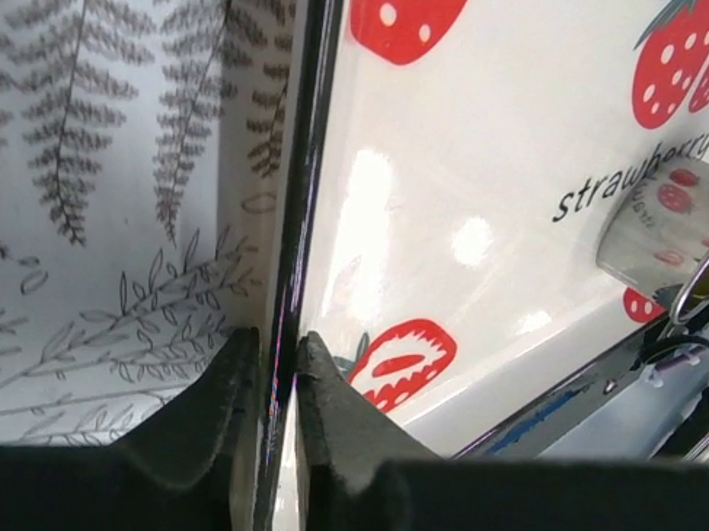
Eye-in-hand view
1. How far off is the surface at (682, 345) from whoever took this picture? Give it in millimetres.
Roughly 463 mm
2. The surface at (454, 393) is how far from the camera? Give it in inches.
Roughly 9.8 in
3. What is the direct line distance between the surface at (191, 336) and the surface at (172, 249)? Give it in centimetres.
Roughly 2.6 cm
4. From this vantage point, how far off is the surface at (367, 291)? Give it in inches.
Roughly 6.5 in
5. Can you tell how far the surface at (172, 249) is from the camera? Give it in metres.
Roughly 0.117 m
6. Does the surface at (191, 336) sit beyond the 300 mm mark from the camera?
No
